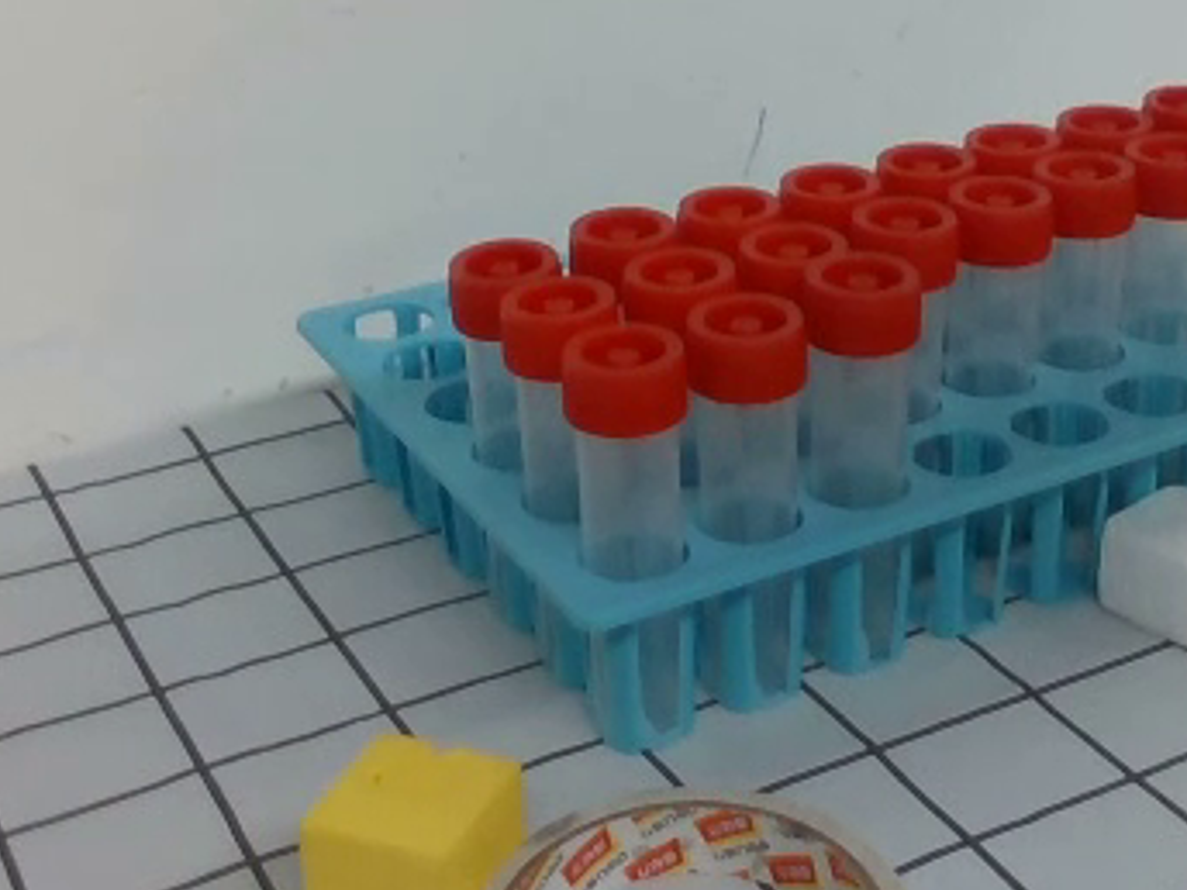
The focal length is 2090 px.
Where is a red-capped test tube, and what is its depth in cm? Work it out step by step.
Pixel: (491, 267)
Endpoints: (470, 427), (511, 238)
Size in the image = √((511 - 470)² + (427 - 238)²) = 193 px
Actual size ≈ 5.2 cm
Depth = focal length · actual size / size in the image = 2090 · 5.2 / 193 = 56.3 cm
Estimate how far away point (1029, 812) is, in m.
0.509
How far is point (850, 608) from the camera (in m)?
0.553
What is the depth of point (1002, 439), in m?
0.576
